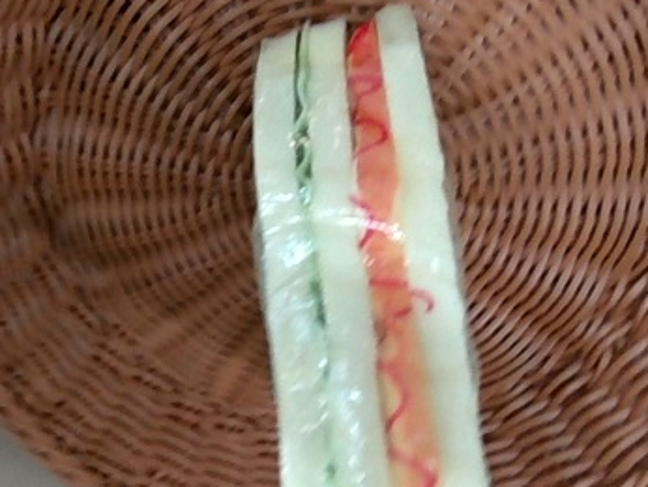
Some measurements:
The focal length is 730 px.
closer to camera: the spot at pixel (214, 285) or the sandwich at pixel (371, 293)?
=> sandwich at pixel (371, 293)
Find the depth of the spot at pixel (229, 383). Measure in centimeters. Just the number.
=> 28.9
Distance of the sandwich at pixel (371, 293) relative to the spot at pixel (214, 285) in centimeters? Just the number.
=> 9.9
